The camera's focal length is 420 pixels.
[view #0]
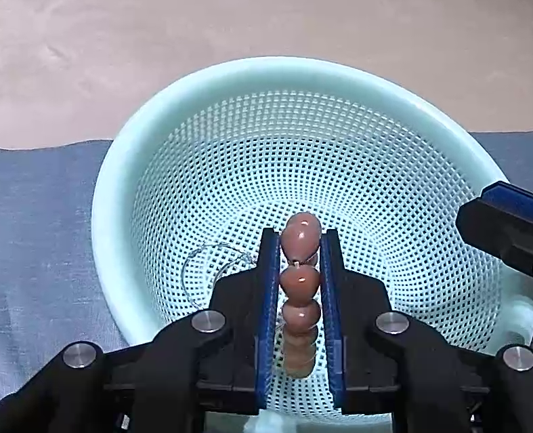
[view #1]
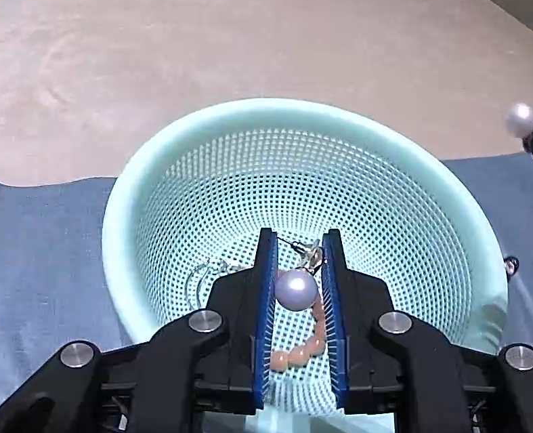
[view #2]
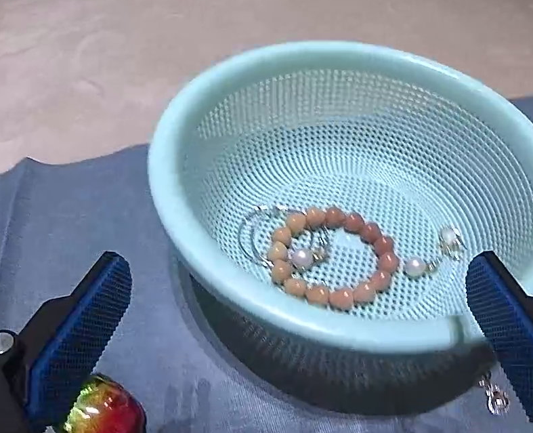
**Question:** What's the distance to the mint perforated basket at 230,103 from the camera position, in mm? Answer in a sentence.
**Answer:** I'd estimate 233 millimetres.

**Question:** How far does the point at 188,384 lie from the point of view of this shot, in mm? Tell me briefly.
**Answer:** About 193 millimetres.

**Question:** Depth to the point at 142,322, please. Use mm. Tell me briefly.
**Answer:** Approximately 211 millimetres.

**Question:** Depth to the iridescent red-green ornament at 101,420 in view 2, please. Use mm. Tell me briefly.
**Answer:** About 161 millimetres.

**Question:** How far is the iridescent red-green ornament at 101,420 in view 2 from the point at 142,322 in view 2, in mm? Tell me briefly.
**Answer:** Estimated: 62 millimetres.

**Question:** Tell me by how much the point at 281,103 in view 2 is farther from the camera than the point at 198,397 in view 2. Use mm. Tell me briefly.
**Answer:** Roughly 70 millimetres.

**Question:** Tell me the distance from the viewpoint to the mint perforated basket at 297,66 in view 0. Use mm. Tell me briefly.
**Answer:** Estimated at 227 millimetres.

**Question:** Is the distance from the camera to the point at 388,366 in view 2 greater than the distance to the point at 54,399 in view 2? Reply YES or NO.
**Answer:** YES

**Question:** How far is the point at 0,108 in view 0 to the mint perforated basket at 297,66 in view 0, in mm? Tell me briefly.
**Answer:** ~226 millimetres

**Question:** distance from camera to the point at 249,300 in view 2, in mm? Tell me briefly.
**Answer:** Maybe 133 millimetres.

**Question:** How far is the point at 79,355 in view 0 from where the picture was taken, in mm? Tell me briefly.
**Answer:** Approximately 72 millimetres.

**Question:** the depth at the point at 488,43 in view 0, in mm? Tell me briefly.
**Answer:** Looks like 439 millimetres.

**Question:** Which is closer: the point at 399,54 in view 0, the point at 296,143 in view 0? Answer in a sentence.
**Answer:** I'd say the point at 296,143 in view 0.

